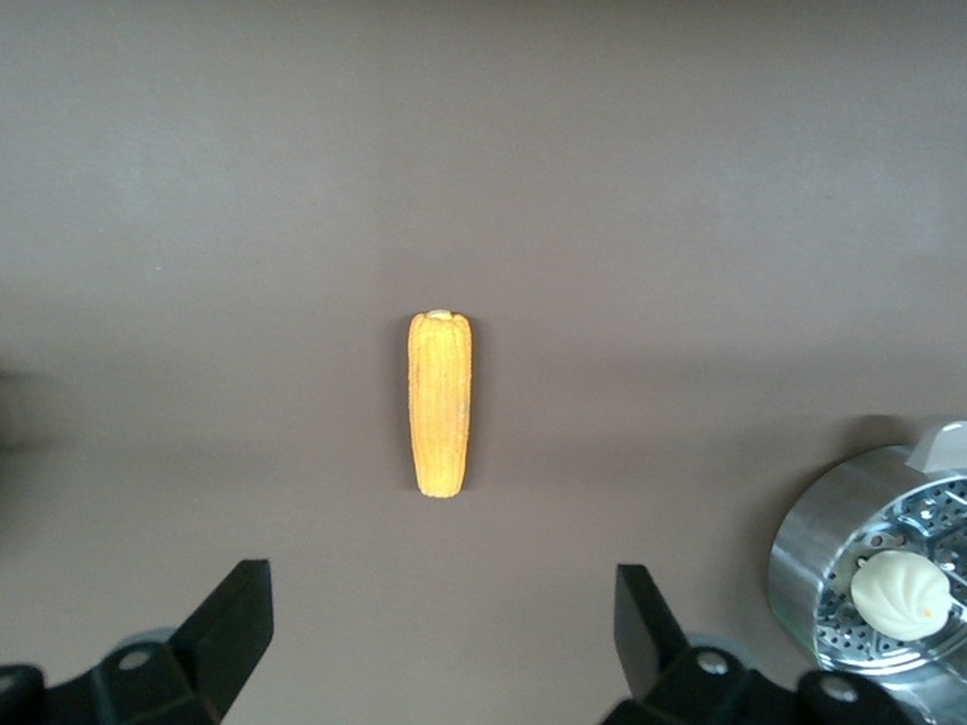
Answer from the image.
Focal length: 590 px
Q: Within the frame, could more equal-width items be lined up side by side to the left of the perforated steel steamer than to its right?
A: Yes.
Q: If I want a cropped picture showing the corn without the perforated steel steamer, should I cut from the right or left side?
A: Right.
